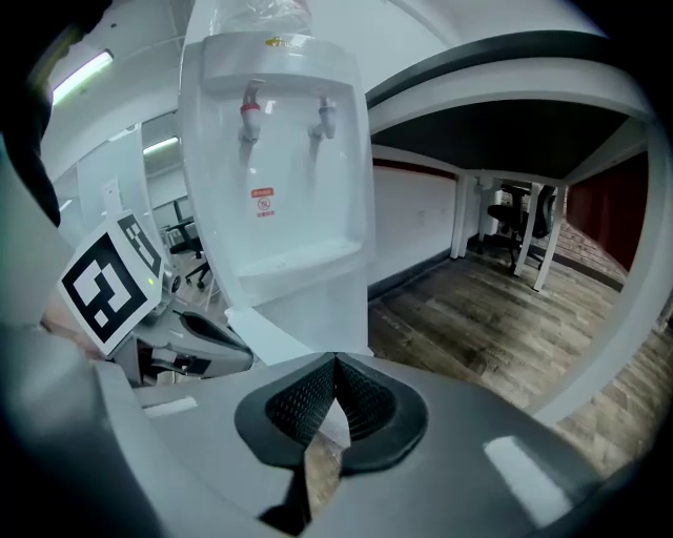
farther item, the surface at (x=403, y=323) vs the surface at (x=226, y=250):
the surface at (x=403, y=323)
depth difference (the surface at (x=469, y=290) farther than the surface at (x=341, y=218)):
48 cm
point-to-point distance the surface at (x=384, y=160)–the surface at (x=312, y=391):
77 cm
